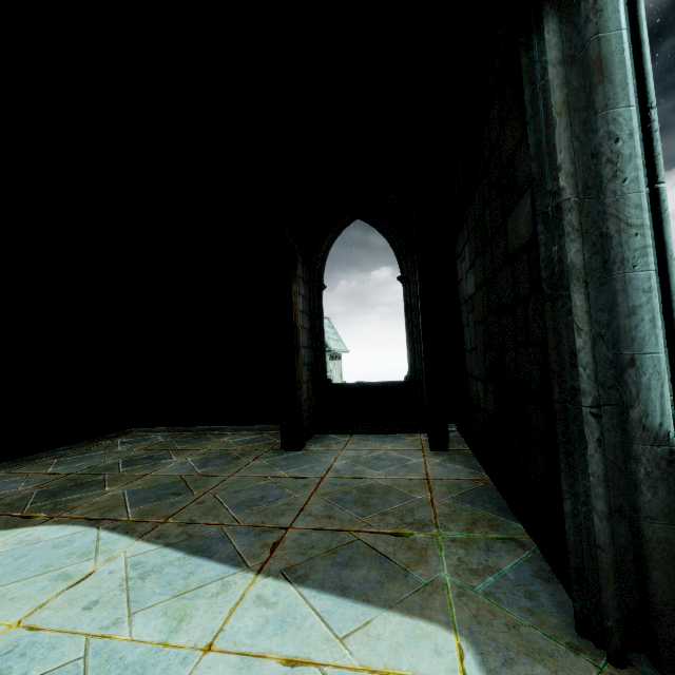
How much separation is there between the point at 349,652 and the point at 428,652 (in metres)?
0.37

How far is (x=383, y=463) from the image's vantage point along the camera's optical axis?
441cm

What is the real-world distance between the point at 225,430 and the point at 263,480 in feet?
10.6

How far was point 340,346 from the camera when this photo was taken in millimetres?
25578

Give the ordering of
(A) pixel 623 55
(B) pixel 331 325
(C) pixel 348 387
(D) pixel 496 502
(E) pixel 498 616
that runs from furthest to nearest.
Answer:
(B) pixel 331 325 > (C) pixel 348 387 > (D) pixel 496 502 > (E) pixel 498 616 > (A) pixel 623 55

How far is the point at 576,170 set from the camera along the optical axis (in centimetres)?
160

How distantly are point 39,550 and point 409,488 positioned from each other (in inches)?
128

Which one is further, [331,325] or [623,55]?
[331,325]

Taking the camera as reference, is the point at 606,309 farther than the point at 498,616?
No

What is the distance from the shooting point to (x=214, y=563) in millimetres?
2385

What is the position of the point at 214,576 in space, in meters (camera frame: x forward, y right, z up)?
(2.24, -0.82, -1.59)

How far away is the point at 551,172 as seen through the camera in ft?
5.57

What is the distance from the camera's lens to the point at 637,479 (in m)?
1.42

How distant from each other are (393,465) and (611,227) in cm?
356

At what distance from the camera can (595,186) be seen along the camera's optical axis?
1.57 meters

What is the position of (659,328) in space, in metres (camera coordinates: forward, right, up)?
(1.41, 1.35, 0.04)

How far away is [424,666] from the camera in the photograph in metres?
1.51

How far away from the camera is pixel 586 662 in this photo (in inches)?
58.4

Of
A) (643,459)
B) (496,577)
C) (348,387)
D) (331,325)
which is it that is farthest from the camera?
(331,325)

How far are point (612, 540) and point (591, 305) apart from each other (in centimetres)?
104

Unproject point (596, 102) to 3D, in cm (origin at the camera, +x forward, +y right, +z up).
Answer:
(152, 117, 106)

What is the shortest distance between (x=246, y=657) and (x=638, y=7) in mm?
3560
